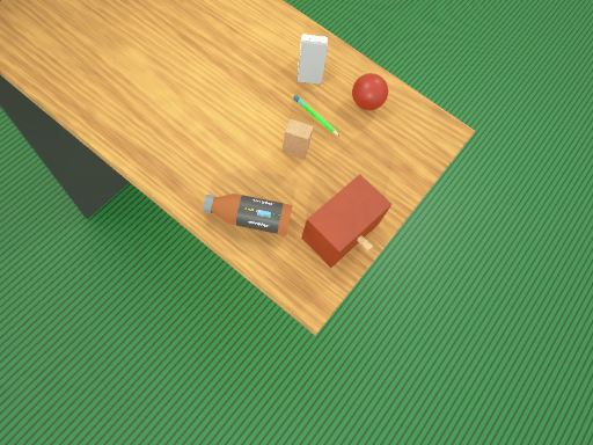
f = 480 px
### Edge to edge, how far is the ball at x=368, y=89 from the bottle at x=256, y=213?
24.4 centimetres

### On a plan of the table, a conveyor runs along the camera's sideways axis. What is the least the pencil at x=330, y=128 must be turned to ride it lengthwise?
45°

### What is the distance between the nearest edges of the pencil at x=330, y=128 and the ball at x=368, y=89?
6.3 centimetres

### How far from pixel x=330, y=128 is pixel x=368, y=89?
9.5 centimetres

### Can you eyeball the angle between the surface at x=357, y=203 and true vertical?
90°

